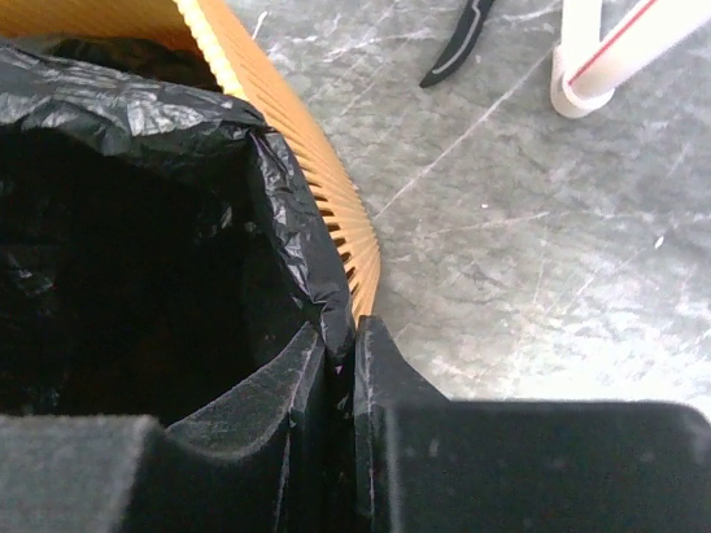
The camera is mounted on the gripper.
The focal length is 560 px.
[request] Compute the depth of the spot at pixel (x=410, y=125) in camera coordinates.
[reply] 16.4 in.
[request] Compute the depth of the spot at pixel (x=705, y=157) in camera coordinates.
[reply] 15.6 in.
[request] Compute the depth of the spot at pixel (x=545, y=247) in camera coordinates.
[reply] 16.3 in.
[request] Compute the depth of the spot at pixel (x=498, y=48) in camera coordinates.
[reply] 15.9 in.
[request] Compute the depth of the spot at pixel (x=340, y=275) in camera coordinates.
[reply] 4.8 in.
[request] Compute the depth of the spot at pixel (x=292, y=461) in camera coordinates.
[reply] 3.2 in.
